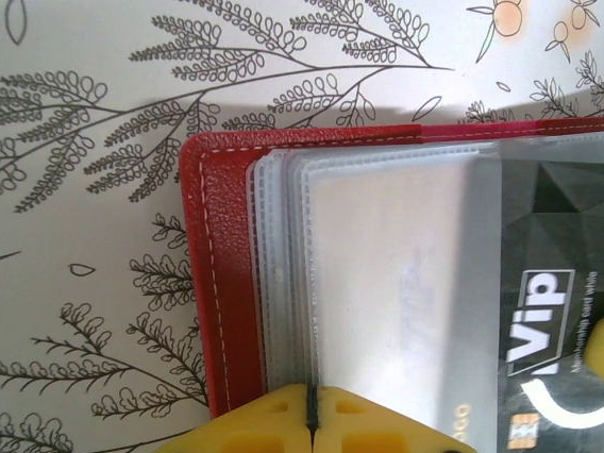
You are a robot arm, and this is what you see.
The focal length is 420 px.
Which way is the red card holder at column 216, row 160, left or right of the gripper jaws?
A. left B. right
A.
Robot, how far up or down in your own frame do you need to shift to line up with the red card holder?
A. 54 mm up B. 54 mm down
A.
By how much should the gripper move forward to bring its tips level with the red card holder?
9 mm
